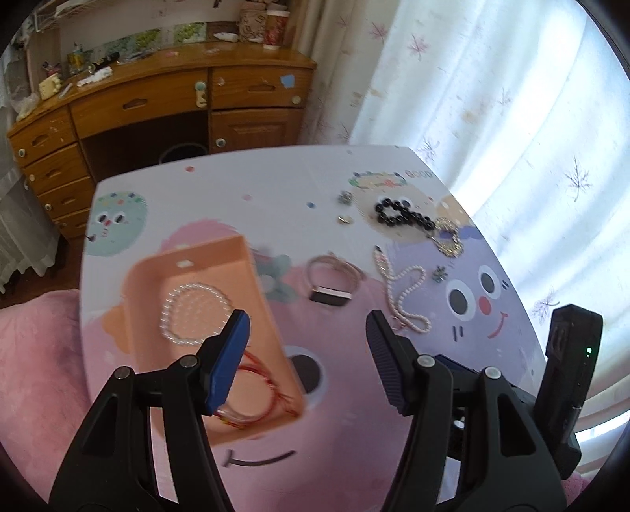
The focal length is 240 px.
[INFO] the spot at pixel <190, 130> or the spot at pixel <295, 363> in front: spot at pixel <295, 363>
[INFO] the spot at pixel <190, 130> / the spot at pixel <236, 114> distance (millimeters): 171
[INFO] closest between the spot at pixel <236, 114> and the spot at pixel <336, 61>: spot at pixel <336, 61>
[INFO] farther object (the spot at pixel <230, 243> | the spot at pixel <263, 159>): spot at pixel <263, 159>
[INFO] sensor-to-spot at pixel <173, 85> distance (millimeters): 536
